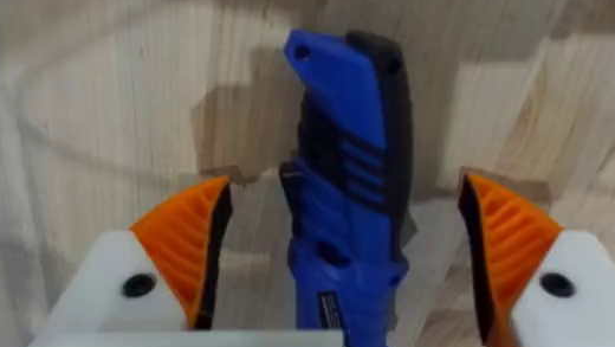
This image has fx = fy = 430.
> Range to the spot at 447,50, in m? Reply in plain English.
The spot at 447,50 sits about 0.177 m away.
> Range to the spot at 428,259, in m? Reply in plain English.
The spot at 428,259 sits about 0.226 m away.
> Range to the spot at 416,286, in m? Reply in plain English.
The spot at 416,286 sits about 0.236 m away.
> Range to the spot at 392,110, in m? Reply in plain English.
The spot at 392,110 sits about 0.157 m away.
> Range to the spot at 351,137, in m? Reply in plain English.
The spot at 351,137 sits about 0.160 m away.
